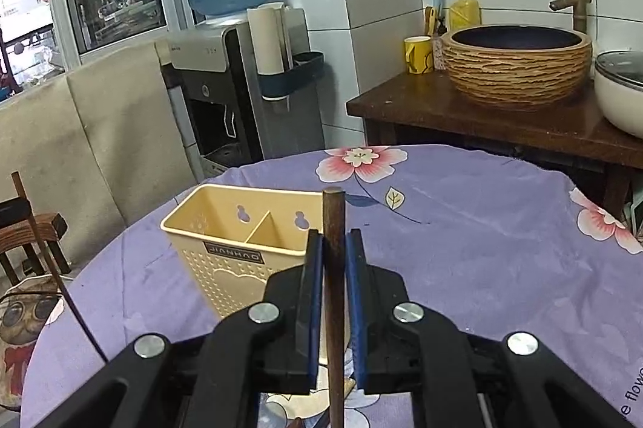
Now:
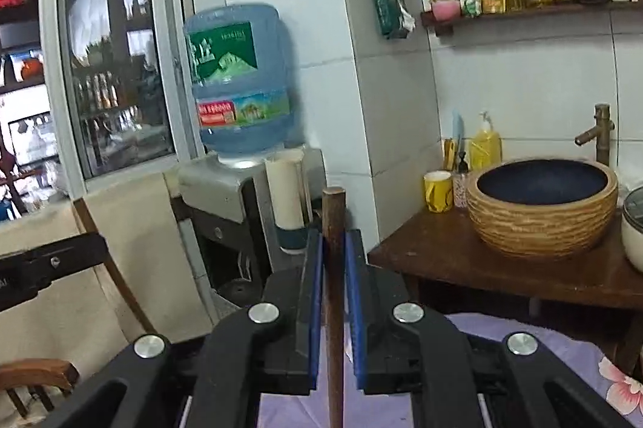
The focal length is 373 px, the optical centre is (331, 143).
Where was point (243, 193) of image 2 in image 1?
[226, 42]
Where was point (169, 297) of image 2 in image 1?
[159, 167]
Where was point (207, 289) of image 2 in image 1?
[197, 156]
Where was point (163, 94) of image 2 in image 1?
out of view
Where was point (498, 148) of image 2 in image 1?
[477, 15]
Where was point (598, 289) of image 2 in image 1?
[571, 135]
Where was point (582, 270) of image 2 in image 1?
[556, 120]
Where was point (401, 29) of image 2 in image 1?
out of view
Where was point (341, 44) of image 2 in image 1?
out of view
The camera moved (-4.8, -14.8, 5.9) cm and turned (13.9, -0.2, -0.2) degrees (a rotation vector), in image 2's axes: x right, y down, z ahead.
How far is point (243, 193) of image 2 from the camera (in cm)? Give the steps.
Same point in image 1: (226, 42)
Lens distortion: too large to triangulate
Depth by eye ≈ 84.6 cm
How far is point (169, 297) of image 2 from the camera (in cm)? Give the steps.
Same point in image 1: (159, 167)
Lens distortion: too large to triangulate
Depth by eye ≈ 102.0 cm
